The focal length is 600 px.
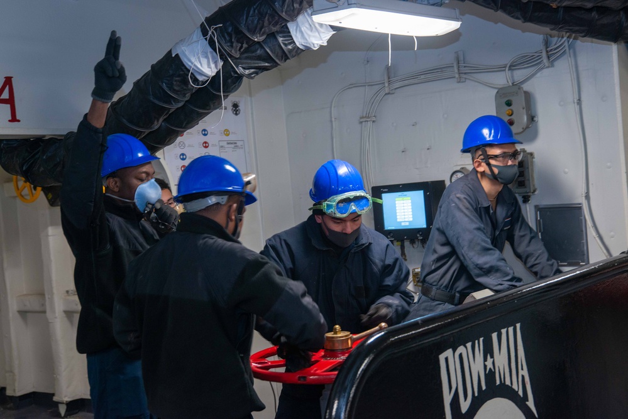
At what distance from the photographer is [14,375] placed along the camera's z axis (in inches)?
193

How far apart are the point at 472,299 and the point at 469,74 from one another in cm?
160

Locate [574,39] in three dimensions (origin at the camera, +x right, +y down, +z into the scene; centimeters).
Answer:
(167, -109, 385)

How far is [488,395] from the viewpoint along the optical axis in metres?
1.21

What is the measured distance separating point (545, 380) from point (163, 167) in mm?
3103

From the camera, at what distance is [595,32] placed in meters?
3.21

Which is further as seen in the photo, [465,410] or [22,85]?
[22,85]

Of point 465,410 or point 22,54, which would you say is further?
point 22,54

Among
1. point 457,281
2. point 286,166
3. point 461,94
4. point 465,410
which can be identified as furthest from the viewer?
point 286,166

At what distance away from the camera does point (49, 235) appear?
4527 millimetres

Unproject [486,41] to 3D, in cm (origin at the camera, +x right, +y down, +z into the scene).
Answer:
(122, -119, 421)

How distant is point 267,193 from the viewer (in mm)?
4961

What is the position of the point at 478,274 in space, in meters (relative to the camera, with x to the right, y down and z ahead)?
(0.83, 0.33, 3.03)

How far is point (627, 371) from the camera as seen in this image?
165cm

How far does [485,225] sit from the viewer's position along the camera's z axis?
3.30 metres

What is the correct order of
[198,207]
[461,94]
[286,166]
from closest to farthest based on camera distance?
[198,207] → [461,94] → [286,166]

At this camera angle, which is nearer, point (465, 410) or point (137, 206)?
point (465, 410)

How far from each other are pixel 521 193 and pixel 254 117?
2.13m

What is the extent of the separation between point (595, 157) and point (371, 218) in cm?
175

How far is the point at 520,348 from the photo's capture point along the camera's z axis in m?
1.31

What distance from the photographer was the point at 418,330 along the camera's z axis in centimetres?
108

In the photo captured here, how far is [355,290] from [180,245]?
0.91m

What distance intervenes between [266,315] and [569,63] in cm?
304
